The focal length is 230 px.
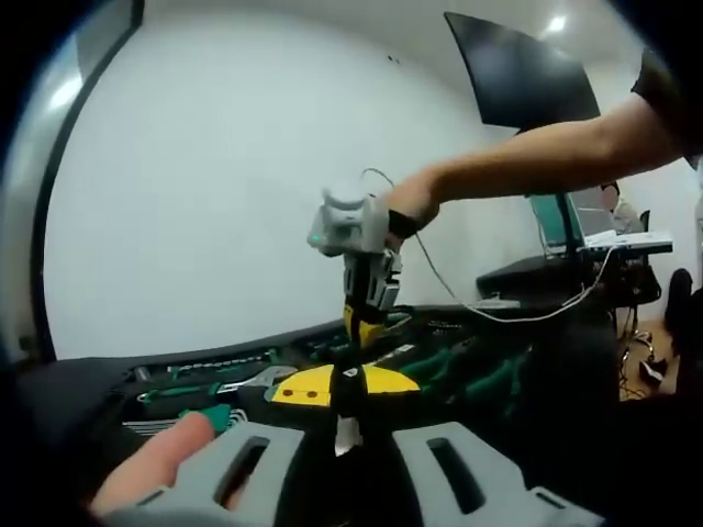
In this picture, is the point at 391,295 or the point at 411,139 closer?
the point at 391,295

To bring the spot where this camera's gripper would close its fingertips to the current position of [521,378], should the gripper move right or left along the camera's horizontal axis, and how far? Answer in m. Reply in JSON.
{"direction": "right", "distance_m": 0.133}

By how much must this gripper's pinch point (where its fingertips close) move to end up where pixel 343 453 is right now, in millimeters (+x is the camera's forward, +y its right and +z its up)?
(-23, -5, -61)

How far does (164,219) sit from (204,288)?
0.747ft

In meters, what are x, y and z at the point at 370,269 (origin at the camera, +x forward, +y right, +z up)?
(0.270, 0.017, -0.008)

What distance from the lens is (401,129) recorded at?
3.340ft

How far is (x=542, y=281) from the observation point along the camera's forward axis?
33.15 inches

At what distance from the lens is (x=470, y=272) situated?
3.839ft

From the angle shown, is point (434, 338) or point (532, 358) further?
point (434, 338)

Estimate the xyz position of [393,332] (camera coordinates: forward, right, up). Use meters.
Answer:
(0.370, 0.063, -0.115)

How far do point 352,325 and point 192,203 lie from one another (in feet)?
1.821

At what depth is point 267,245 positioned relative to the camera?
0.629 metres

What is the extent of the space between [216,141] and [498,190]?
752mm

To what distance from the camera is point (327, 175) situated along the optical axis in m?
0.767

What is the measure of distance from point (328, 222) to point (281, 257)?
47.0cm

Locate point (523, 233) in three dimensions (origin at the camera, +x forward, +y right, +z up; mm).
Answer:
(1778, 1586, 279)

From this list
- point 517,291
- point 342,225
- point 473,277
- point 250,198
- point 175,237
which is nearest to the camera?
point 342,225

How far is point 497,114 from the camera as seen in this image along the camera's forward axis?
37.8cm

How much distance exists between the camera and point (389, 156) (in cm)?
94.0

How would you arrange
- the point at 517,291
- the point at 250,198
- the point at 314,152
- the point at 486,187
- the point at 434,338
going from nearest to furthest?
the point at 486,187 → the point at 434,338 → the point at 250,198 → the point at 314,152 → the point at 517,291

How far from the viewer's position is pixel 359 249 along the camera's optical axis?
230 millimetres

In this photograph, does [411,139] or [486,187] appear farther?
[411,139]

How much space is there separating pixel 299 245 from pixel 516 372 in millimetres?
635

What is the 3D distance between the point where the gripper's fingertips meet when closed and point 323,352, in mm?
203

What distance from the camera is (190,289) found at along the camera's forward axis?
19.41 inches

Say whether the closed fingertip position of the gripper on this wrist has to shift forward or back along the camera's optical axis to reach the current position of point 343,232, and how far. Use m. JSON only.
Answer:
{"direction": "forward", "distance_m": 0.100}

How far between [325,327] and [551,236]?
3.332 feet
